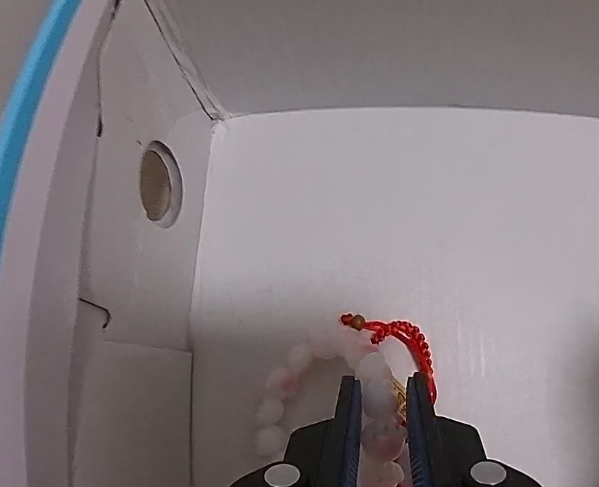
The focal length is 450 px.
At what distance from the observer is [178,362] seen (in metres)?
0.172

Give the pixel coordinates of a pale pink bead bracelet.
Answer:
(282, 390)

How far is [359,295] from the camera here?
0.179m

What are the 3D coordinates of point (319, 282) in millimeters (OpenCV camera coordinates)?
(8, 16, 184)

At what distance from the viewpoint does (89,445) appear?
10.8 cm

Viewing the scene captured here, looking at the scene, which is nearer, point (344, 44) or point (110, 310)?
point (110, 310)

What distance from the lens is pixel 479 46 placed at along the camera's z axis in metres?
0.159

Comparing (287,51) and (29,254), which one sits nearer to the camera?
(29,254)

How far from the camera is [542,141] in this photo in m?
0.187

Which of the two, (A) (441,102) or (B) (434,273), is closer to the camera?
(B) (434,273)

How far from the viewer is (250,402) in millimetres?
173

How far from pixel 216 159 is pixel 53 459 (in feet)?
0.503

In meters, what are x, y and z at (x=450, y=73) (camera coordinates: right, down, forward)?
(0.063, -0.076, 0.178)

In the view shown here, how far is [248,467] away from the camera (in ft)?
0.540

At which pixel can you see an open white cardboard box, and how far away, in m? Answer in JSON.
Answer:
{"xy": [456, 26], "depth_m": 0.152}

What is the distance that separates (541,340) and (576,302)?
0.079ft

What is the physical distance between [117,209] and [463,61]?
14.6cm

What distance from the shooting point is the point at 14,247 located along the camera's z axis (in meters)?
0.087
